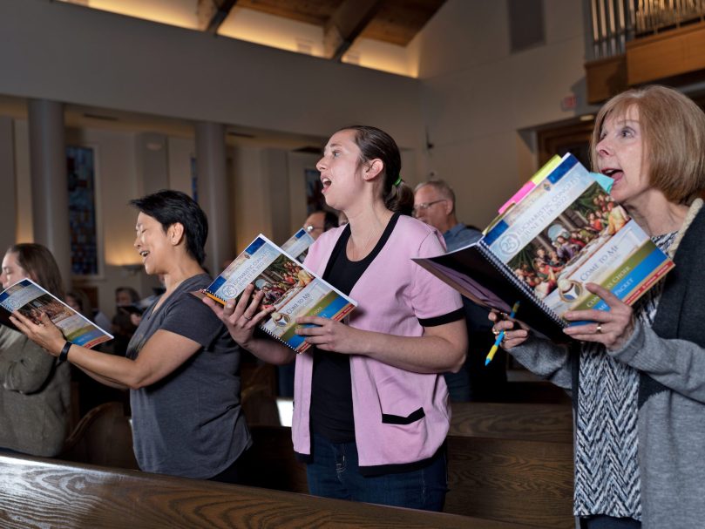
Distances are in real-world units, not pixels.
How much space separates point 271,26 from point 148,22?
2.22m

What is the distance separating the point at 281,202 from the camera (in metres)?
13.3

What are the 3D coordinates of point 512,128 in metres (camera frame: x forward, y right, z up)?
(12.22, 2.41, 2.04)

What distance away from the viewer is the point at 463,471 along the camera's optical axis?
279cm

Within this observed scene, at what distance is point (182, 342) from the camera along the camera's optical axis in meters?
2.31

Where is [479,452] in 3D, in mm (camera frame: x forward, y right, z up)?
(2762, 432, -639)

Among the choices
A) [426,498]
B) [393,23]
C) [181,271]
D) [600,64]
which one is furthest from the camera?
[393,23]

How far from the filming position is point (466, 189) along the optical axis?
42.4 ft

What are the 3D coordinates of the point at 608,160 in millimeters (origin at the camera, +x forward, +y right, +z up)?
(1606, 506, 205)

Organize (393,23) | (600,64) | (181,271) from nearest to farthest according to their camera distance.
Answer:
(181,271) < (600,64) < (393,23)

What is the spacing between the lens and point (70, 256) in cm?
954

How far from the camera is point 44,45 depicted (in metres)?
9.23

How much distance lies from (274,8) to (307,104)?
4.77ft

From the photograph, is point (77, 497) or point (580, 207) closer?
point (580, 207)

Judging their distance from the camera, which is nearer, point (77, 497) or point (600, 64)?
point (77, 497)

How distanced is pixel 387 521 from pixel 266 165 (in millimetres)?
11818

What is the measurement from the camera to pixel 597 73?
1055cm

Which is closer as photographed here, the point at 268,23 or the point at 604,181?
the point at 604,181

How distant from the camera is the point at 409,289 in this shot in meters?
2.00

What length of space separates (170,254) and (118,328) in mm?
7508

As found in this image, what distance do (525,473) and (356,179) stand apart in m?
1.19

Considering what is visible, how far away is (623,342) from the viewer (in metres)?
1.41

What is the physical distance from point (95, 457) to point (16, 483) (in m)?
1.25
